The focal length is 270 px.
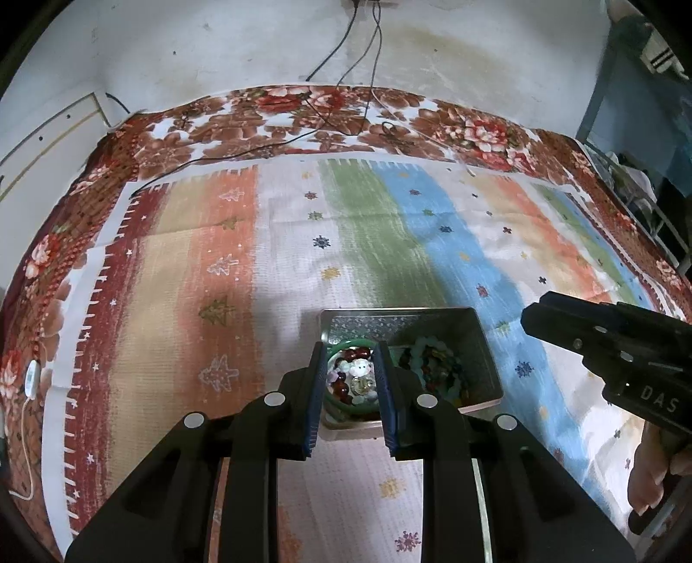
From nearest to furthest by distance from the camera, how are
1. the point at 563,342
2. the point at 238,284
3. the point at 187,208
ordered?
the point at 563,342 → the point at 238,284 → the point at 187,208

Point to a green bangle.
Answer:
(346, 344)

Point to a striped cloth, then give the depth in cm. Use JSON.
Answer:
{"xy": [389, 243], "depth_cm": 36.3}

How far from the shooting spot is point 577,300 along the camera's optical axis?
123 mm

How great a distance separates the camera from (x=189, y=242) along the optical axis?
321 mm

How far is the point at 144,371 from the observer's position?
0.206 m

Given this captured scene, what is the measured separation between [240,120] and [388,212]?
1.677ft

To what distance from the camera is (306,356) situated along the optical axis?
24.7 cm

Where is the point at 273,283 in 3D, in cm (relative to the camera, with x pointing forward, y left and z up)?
(29.5, 8.8, 0.3)

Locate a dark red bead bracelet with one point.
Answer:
[340, 390]

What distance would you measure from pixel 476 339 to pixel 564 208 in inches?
27.59

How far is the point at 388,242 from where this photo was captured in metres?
0.365

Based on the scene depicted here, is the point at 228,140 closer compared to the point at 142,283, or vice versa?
the point at 142,283

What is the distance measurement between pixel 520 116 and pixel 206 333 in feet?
4.303

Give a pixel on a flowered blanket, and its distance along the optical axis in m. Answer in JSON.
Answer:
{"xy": [303, 126], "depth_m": 0.584}

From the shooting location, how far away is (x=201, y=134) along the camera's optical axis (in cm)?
51.8

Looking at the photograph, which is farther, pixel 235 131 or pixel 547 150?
pixel 547 150

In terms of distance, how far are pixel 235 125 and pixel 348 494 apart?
76.2 cm

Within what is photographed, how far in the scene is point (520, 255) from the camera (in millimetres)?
388

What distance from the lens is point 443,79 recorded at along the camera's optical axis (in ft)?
2.311

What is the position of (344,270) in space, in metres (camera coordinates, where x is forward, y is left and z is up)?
(0.322, 0.008, 0.019)
